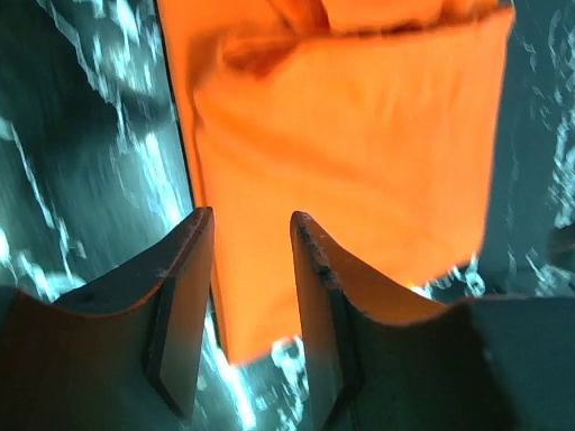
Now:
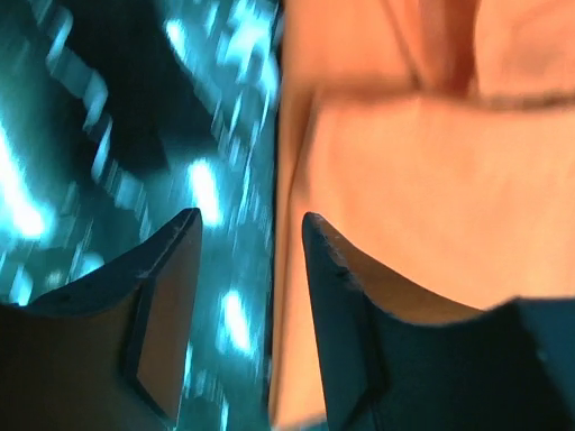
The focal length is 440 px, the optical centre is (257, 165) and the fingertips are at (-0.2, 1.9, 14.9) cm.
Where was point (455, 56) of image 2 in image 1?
[316, 0]
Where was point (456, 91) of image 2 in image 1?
[322, 30]
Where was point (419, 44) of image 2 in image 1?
out of view
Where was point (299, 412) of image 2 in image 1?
[249, 349]
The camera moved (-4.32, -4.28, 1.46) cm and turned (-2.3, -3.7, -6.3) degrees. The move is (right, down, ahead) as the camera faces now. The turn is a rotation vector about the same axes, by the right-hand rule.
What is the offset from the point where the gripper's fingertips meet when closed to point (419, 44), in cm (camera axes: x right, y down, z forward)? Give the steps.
Same point in image 1: out of view, so can't triangulate
Depth by eye ≈ 17.6 cm
Right of the camera = (x - centre x) · depth / focal length = (419 - 257) · 17.6 / 440 = 6.5 cm
Down from the camera = (y - centre y) · depth / focal length = (44 - 165) · 17.6 / 440 = -4.8 cm
From the fingertips = (right, down, depth) - fingertips = (6.5, -4.8, 17.6) - (-0.2, 1.9, 14.9) = (6.7, -6.7, 2.7) cm
Between the fingers? no
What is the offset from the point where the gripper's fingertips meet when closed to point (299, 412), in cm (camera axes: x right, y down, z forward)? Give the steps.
Same point in image 1: (249, 349)
Lens distortion: small
Without the rotation = (249, 349) rotated by (2.3, 3.7, 6.3) degrees = (258, 328)
Parallax in y = 328 - 412 = -84 px
Pixels from centre = 328 - 165 = 163 px
Depth = (focal length · move down - pixels from centre · move ahead) / parallax = (440 · (-4.28) - 163 · 1.46) / (-84) = (-1883.2 - 237.98) / (-84) = -2121.18 / (-84) = 25.3 cm
Right of the camera ≈ 2.4 cm
Down from the camera ≈ 14.4 cm
From the fingertips = (right, down, depth) - fingertips = (2.4, 14.4, 25.3) - (-0.2, 1.9, 14.9) = (2.6, 12.5, 10.4) cm
Between the fingers? no
